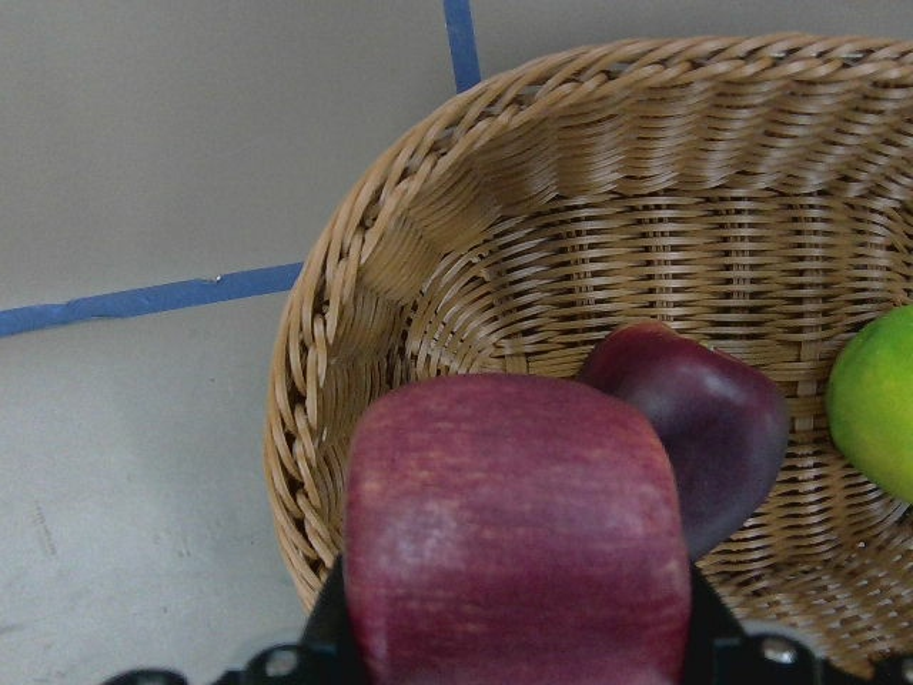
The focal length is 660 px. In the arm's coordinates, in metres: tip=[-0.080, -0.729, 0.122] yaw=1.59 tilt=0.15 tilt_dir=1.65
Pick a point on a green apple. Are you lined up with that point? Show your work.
Green apple: at (870, 386)
Where the gripper would land: (508, 581)
Offset right in the picture ~ 0.154 m
Offset up in the picture ~ 0.029 m
Picture right, in the arm's axes = (cos(yaw), sin(yaw)) = (cos(1.59), sin(1.59)) = (-0.019, 1.000)
Picture up, in the arm's axes = (-sin(yaw), cos(yaw)) = (-1.000, -0.019)
Move = offset right * picture right + offset up * picture up = 0.154 * (-0.019, 1.000) + 0.029 * (-1.000, -0.019) = (-0.032, 0.153) m
Target = tip + move = (-0.080, -0.729) + (-0.032, 0.153) = (-0.112, -0.576) m
Length of the move = sqrt((-0.032)**2 + 0.153**2) = 0.156 m
Lined up (within 0.02 m)? 0.156 >= 0.02, so no
